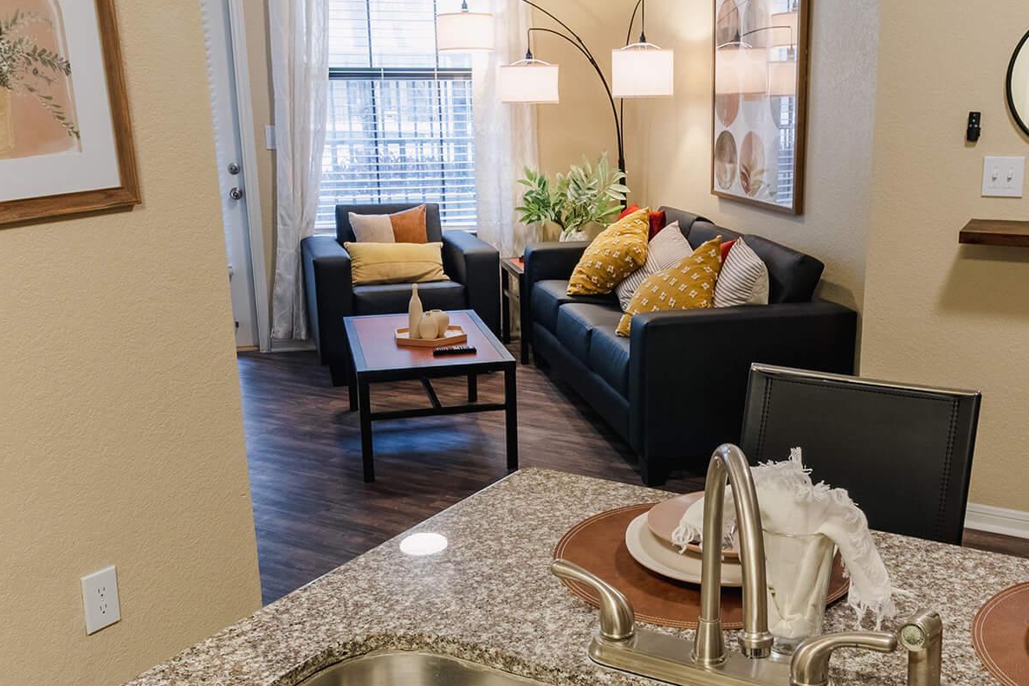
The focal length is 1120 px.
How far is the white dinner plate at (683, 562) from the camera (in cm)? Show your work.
Endpoints: (626, 531), (740, 585)
Physical size ~ 15.8 cm
Apparent size = sqrt((740 - 626)**2 + (585 - 531)**2) = 126 px
Distance from the camera = focal length * physical size / apparent size = 1120 * 15.8 / 126 = 140.4 cm
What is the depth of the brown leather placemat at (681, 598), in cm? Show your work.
Endpoints: (577, 524), (840, 600)
Physical size ~ 34.2 cm
Apparent size = sqrt((840 - 577)**2 + (600 - 524)**2) = 274 px
Distance from the camera = focal length * physical size / apparent size = 1120 * 34.2 / 274 = 139.8 cm
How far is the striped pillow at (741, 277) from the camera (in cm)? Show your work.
Endpoints: (741, 238), (741, 305)
Physical size ~ 25.3 cm
Apparent size = 305 - 238 = 67 px
Distance from the camera = focal length * physical size / apparent size = 1120 * 25.3 / 67 = 422.9 cm
